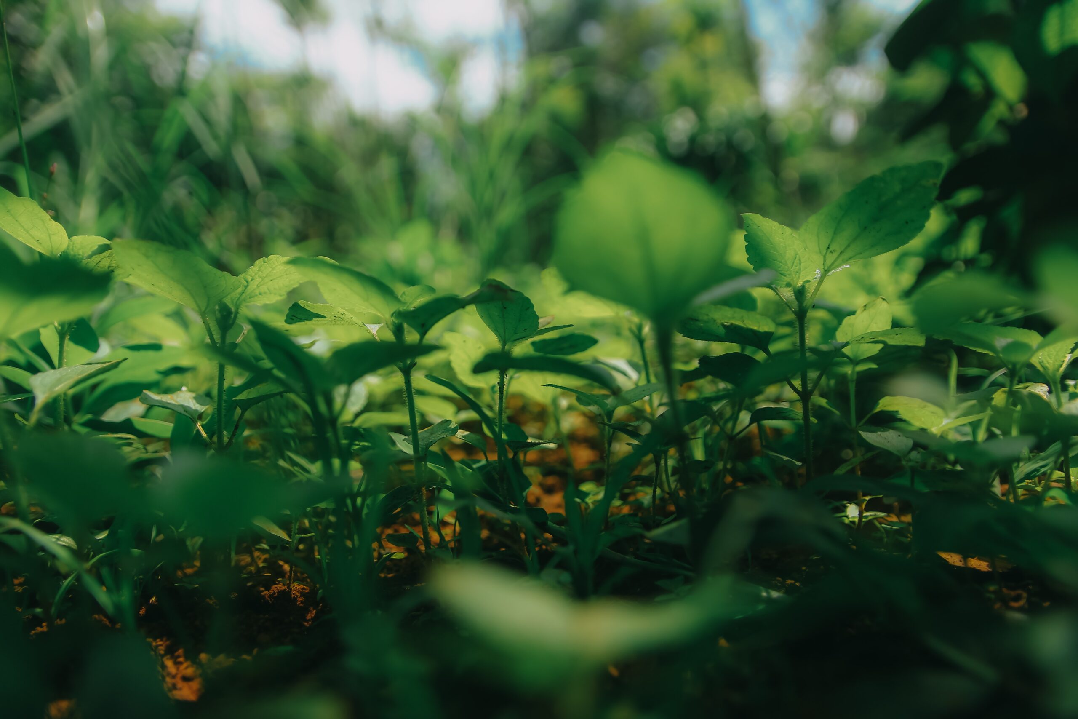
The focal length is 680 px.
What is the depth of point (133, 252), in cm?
16.4
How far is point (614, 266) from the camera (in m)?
0.12
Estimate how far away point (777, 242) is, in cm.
18.3
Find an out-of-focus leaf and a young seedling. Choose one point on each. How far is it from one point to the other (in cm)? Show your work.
Out-of-focus leaf: pixel (172, 274), depth ≈ 17.2 cm
Young seedling: pixel (839, 248), depth ≈ 18.0 cm
Gap in the image plane ≈ 17.4 cm
Depth gap = 18.0 − 17.2 = 0.8 cm
Total distance = √(gap in the image plane² + depth gap²) = √(17.4² + 0.8²) = 17.4 cm
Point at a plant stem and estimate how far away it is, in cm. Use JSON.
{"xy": [417, 453], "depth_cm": 18.9}
